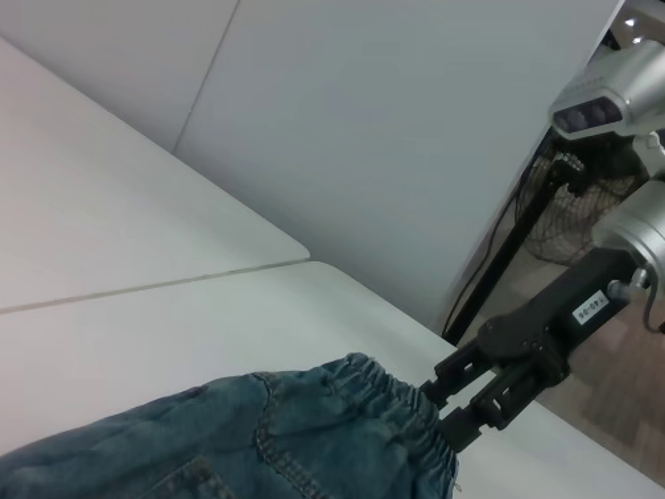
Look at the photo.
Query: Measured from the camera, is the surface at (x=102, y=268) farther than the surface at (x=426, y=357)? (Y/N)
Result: N
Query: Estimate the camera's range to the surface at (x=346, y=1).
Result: 860 mm
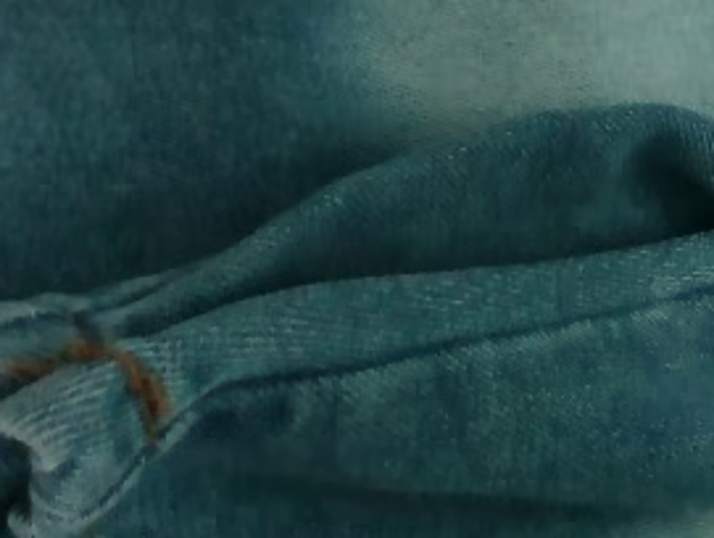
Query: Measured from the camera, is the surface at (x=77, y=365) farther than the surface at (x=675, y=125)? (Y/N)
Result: N
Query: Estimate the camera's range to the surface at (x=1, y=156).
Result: 212 mm
